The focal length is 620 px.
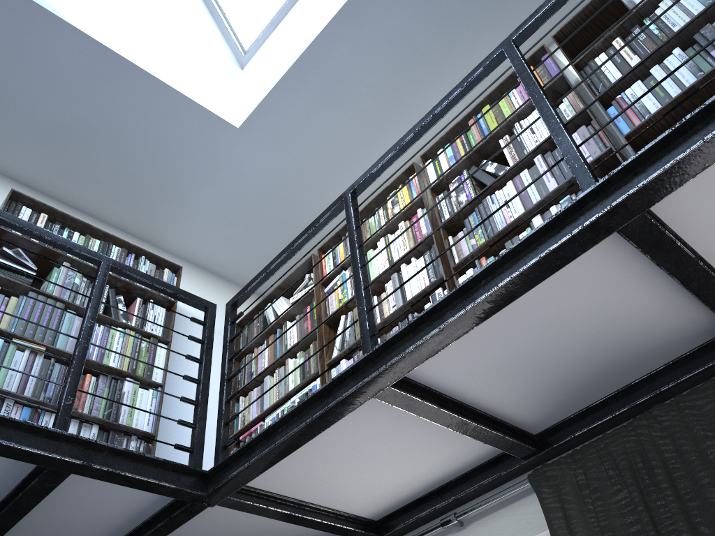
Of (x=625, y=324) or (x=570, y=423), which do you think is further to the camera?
(x=570, y=423)

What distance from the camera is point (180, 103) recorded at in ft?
11.4

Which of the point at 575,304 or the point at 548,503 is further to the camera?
the point at 548,503

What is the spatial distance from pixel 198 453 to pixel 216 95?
216 cm

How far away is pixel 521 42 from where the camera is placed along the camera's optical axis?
2.10 m

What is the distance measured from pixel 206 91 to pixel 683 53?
98.0 inches

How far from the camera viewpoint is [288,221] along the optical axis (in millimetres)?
4179

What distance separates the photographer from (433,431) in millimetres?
2260

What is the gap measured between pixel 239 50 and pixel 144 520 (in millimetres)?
2860

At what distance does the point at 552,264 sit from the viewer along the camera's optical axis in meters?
1.57

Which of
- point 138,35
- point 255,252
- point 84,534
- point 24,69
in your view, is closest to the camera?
point 84,534

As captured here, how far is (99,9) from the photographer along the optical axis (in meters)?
3.38

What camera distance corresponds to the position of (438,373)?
78.6 inches

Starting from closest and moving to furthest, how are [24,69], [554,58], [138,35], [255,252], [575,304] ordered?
1. [575,304]
2. [554,58]
3. [24,69]
4. [138,35]
5. [255,252]

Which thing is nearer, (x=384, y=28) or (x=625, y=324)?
(x=625, y=324)

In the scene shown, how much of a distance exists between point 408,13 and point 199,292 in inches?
89.8

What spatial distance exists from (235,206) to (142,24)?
121 cm

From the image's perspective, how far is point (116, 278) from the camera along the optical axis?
345 cm

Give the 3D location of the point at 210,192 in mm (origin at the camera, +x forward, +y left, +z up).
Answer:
(3943, 937, 325)

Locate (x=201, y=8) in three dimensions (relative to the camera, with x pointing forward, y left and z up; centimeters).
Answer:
(398, 100, 151)

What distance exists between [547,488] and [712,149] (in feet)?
4.54

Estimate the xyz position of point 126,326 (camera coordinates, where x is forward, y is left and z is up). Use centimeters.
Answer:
(331, 123, -44)

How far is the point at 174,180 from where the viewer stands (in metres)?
3.85
